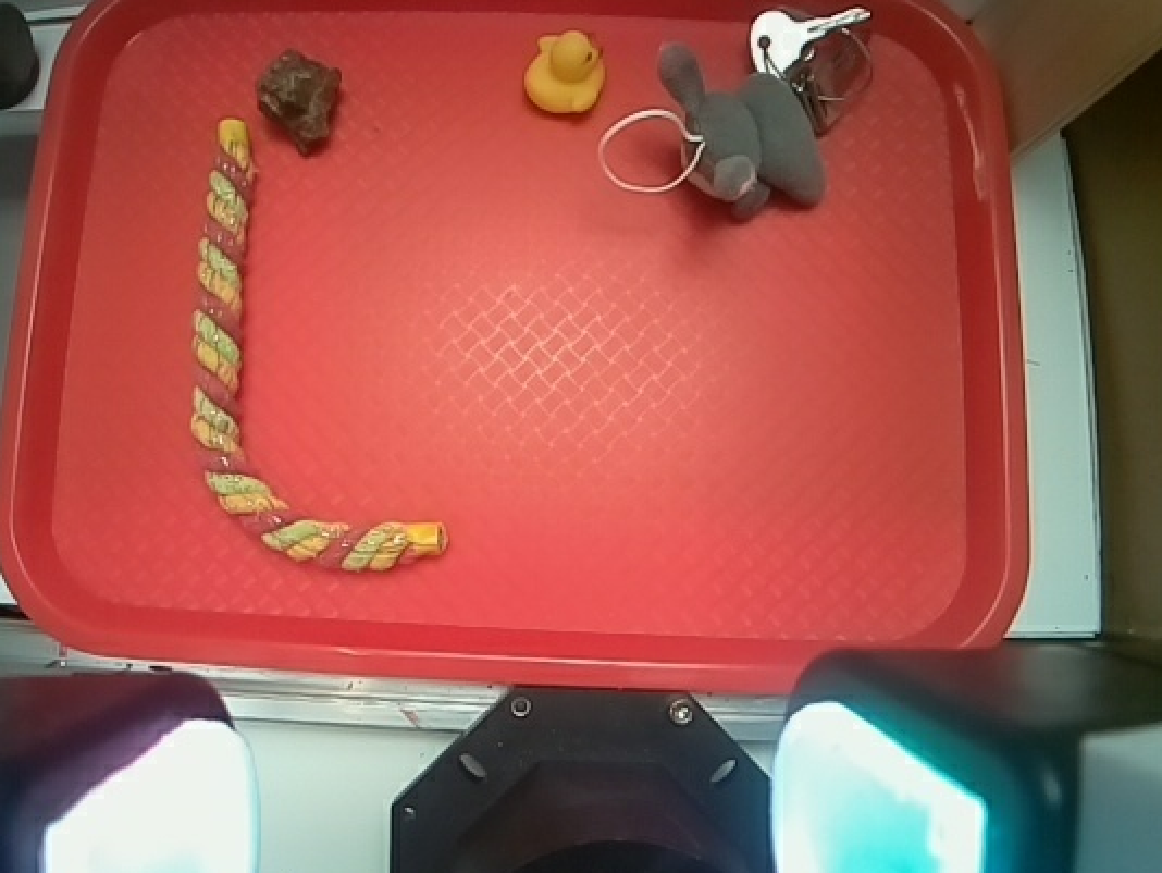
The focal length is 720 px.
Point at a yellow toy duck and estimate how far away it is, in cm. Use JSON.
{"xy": [562, 81], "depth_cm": 29.6}
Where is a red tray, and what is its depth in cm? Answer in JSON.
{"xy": [712, 449], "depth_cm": 29.2}
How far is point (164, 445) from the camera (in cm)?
29.9
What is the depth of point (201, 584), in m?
0.29
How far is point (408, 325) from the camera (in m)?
0.30
